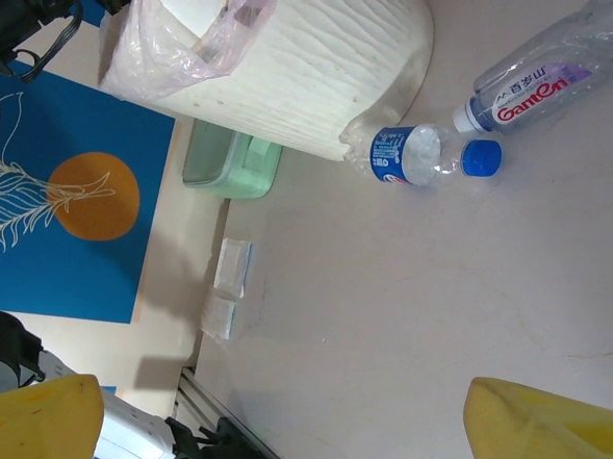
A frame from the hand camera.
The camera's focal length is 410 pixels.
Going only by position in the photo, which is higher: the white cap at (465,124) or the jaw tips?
The white cap at (465,124).
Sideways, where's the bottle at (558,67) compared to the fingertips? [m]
Right 0.189 m.
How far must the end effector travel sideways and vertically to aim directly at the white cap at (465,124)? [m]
Right 0.155 m, up 0.012 m.
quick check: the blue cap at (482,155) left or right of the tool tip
Right.
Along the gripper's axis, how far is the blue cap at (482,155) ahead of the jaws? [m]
0.266 m.
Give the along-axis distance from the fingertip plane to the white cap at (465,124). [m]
0.288 m.
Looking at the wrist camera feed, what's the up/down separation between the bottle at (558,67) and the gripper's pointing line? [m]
Up 0.059 m.
